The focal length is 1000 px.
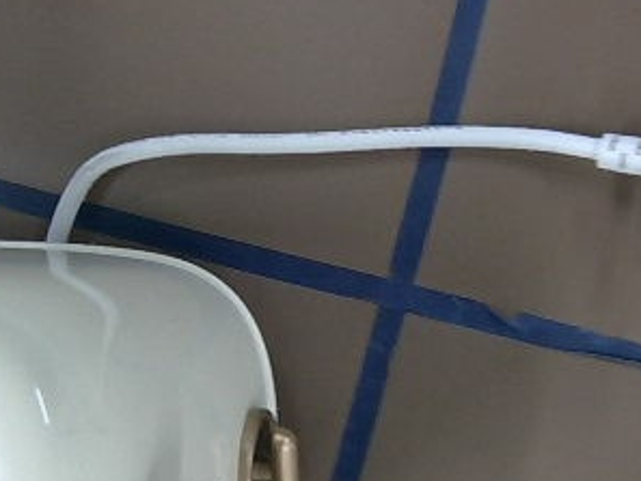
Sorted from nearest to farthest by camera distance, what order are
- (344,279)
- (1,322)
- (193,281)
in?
(1,322), (193,281), (344,279)

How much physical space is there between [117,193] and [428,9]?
5.21 inches

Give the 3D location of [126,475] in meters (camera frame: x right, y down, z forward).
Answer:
(-0.045, 0.055, 0.229)

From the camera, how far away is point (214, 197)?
37.1cm

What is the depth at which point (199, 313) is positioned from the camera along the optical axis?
0.318m

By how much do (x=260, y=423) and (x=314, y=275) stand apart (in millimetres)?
61

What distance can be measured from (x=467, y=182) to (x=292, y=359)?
91 millimetres

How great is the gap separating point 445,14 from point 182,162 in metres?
0.110

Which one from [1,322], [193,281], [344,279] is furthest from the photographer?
[344,279]

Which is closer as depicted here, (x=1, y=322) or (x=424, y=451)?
(x=1, y=322)

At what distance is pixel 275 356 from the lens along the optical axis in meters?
0.370

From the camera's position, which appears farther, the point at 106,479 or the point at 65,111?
the point at 65,111

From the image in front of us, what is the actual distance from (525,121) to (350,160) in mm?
64

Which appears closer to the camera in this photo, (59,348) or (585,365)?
(59,348)

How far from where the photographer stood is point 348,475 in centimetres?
36.3

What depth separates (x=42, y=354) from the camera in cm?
21.1

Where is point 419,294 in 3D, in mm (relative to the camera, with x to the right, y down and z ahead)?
(36, 20, 363)

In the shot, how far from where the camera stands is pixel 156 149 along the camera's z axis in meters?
0.370

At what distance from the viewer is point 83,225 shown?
37.3 cm

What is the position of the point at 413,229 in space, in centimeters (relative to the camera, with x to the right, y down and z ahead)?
(3.4, -0.4, 36.3)

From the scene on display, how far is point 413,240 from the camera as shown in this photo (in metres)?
0.363

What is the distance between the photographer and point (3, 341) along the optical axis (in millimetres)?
204

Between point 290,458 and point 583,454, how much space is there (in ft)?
0.351
